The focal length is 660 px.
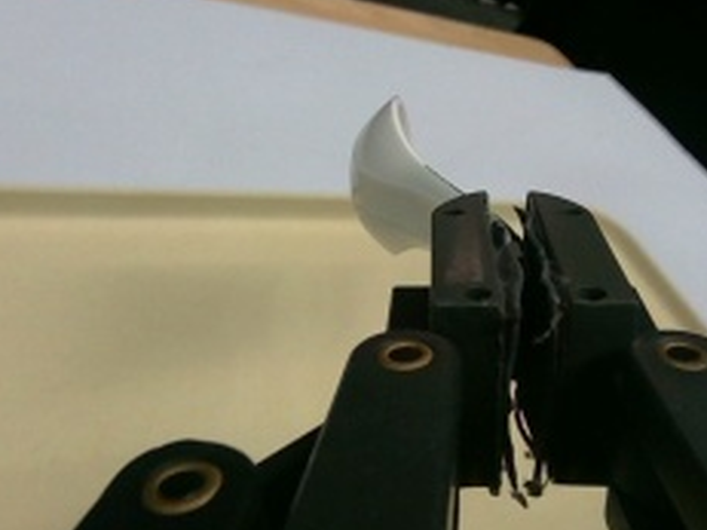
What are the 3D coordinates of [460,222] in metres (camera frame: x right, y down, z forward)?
(0.017, -0.007, 0.102)

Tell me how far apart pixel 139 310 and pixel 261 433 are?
0.212ft

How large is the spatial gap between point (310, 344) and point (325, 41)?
27.9 centimetres

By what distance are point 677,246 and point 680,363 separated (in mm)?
415

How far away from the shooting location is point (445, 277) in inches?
3.39

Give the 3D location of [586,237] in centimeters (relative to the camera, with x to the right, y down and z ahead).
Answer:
(3.5, -0.4, 9.5)

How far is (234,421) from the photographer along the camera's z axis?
23.6 cm

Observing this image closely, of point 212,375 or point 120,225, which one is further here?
point 120,225

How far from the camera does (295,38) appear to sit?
0.46m

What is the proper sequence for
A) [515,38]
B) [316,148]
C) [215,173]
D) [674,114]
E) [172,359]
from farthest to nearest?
[674,114] → [515,38] → [316,148] → [215,173] → [172,359]

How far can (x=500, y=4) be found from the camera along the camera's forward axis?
255.3cm

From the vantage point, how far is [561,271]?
85 mm

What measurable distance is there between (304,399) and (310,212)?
0.10 metres

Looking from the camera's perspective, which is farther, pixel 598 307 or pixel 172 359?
pixel 172 359

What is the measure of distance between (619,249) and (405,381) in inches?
14.35

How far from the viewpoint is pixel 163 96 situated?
35.9cm

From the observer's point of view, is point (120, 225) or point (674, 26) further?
point (674, 26)

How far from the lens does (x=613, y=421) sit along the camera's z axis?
3.04 inches

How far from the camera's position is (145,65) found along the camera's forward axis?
37.3 centimetres

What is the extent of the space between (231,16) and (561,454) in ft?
1.40

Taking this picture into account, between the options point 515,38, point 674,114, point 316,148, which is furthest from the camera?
point 674,114

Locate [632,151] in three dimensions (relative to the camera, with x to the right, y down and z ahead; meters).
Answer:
(0.231, -0.094, 0.523)

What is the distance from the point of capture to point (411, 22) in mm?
606
